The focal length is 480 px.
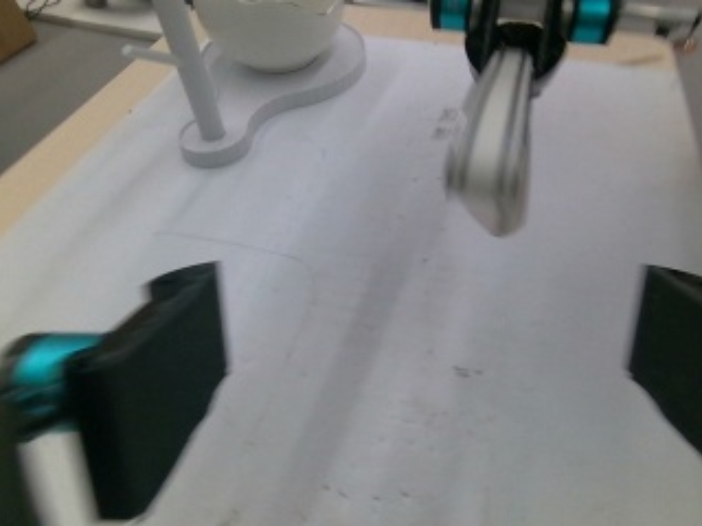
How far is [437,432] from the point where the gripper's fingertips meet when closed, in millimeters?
162

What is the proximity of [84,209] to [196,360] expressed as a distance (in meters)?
0.34

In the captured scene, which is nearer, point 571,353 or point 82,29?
point 571,353

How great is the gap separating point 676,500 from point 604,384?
0.06 meters

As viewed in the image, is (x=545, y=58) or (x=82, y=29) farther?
(x=82, y=29)

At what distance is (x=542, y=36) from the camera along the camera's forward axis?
0.505 feet

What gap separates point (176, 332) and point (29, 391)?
0.02 m

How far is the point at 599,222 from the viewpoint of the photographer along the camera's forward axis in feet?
1.10

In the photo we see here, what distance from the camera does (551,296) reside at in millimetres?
297

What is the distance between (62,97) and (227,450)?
1.92 meters

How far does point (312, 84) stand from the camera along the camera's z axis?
0.45m

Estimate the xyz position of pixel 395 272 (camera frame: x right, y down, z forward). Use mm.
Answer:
(30, 7, 318)

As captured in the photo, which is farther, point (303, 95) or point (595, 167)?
point (303, 95)

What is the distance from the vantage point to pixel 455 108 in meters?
0.43

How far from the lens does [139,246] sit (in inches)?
13.68

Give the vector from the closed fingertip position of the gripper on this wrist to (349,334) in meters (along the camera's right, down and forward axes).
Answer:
(-0.017, 0.036, 0.178)

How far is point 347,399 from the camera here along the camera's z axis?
10.41 inches

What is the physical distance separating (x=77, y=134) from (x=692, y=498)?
1.743 ft

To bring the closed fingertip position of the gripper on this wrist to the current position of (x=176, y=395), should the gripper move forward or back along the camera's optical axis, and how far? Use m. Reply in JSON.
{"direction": "back", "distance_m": 0.030}

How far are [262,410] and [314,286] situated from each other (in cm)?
8.7

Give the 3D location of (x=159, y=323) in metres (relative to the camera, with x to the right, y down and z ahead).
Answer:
(-0.031, 0.010, 0.080)

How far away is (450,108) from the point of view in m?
0.43

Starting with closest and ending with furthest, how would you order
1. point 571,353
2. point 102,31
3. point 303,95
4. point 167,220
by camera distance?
point 571,353
point 167,220
point 303,95
point 102,31

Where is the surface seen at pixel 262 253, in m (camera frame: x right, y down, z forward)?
(-0.061, -0.007, 0.336)

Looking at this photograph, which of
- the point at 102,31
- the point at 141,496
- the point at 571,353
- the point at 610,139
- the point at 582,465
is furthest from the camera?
the point at 102,31

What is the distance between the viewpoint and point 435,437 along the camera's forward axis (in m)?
0.25

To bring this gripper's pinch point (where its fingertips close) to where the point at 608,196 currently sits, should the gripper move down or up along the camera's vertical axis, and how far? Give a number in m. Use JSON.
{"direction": "up", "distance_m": 0.059}
